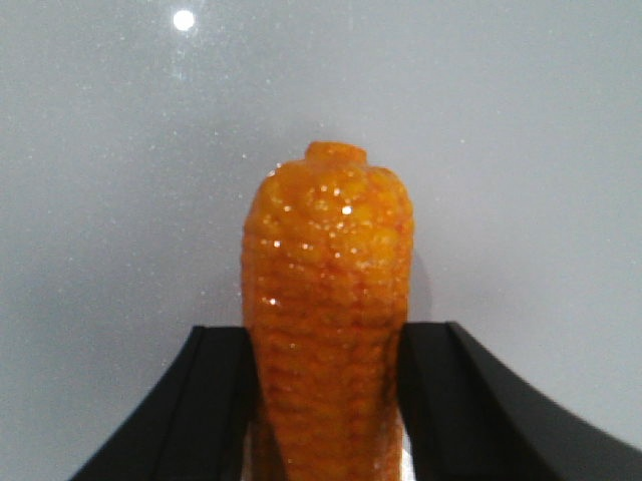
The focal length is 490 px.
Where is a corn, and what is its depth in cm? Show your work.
Position in the image: (326, 256)
Edges: (244, 311), (406, 311)
Span in the image = 406 − 244 = 162 px
Actual span ≈ 3.7 cm
Depth = focal length × actual span ÷ span in the image = 490 × 3.7 ÷ 162 = 11.2 cm
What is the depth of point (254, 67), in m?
0.164
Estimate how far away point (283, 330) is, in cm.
10.6
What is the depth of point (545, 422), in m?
0.076
